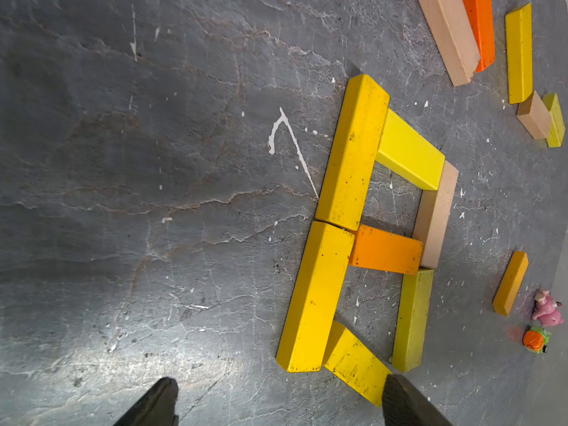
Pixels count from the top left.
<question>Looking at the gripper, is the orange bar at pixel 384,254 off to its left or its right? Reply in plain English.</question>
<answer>Right, no doubt.</answer>
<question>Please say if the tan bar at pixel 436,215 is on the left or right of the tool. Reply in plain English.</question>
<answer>I'd say right.</answer>
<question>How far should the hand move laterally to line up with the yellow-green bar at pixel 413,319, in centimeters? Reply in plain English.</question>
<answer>11.8 centimeters to the right, more or less.</answer>
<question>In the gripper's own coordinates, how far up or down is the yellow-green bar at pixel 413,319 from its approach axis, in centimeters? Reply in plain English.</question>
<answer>It's 8.5 centimeters down in the gripper's frame.</answer>
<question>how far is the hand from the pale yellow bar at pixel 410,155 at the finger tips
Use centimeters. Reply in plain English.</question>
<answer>Something like 18.9 centimeters.</answer>
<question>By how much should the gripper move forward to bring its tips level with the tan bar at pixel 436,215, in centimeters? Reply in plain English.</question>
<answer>About 16.7 centimeters.</answer>
